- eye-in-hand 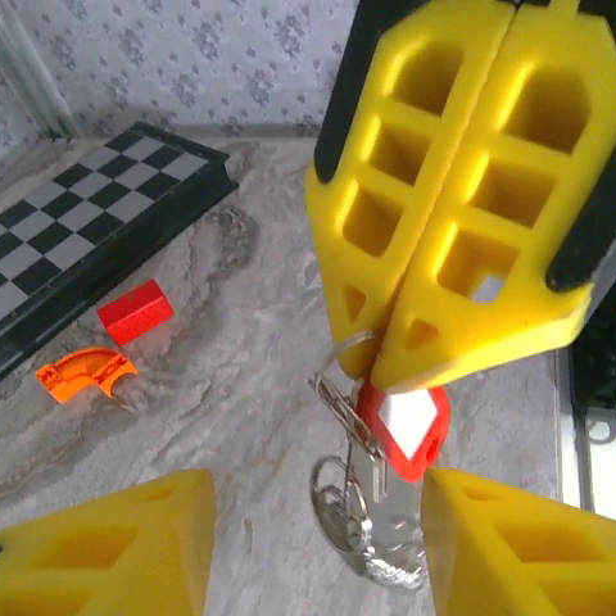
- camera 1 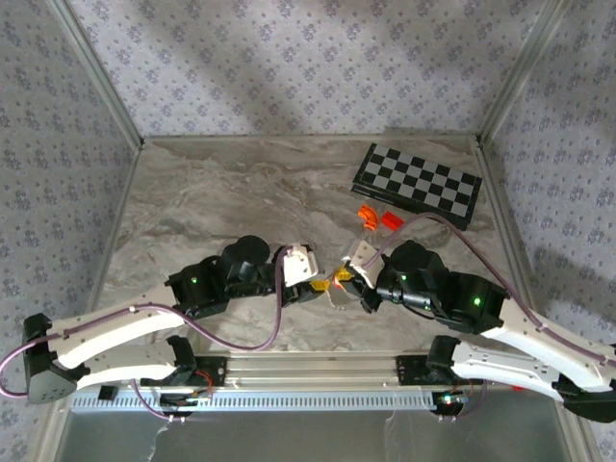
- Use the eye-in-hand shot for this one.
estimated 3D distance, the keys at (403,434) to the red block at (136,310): 15 in
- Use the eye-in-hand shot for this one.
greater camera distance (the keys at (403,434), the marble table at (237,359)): the marble table
